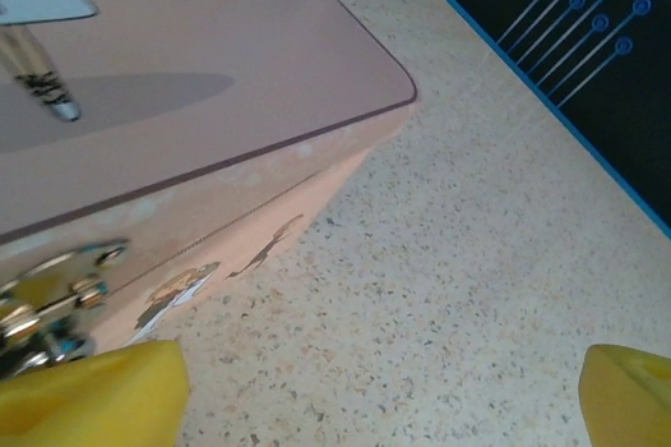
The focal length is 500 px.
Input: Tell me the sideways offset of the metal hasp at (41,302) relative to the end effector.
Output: Measured left/right from the fingertips, the metal hasp at (41,302) sits 5.0 cm left.
